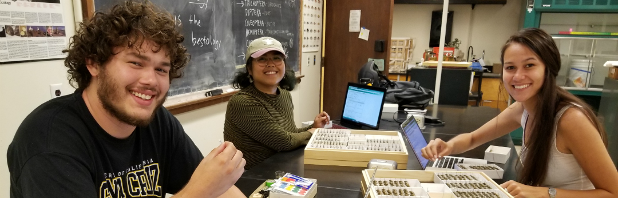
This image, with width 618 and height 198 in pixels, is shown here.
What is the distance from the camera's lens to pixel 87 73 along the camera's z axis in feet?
3.46

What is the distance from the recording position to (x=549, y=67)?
4.32 feet

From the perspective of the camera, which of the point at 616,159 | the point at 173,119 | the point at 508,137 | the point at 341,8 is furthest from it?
the point at 341,8

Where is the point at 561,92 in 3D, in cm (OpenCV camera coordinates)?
(95, -2, 136)

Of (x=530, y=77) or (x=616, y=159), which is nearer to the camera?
(x=530, y=77)

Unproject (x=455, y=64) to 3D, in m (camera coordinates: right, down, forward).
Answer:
(1.47, -0.35, 3.65)

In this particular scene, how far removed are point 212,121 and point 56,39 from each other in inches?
49.6

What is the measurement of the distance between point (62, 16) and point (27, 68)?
0.86ft

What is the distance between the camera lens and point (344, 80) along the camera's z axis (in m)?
4.43

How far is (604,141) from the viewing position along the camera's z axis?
1.31m

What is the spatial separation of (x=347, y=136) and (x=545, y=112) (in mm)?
820

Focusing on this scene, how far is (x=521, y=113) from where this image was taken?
5.50 ft

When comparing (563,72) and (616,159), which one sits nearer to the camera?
(616,159)

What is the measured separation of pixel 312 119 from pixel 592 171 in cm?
333

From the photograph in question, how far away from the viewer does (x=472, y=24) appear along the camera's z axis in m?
6.09

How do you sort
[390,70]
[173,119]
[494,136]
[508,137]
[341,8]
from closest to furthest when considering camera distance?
[173,119] < [494,136] < [508,137] < [341,8] < [390,70]

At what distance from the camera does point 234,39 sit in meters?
2.74

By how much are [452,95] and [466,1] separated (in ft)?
8.65

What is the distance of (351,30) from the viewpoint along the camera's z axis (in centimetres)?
422

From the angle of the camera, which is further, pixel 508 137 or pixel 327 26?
pixel 327 26

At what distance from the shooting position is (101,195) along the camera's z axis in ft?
3.22

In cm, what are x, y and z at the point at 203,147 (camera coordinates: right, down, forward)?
(-74, 34, 257)

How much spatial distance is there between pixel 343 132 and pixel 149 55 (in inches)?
42.1
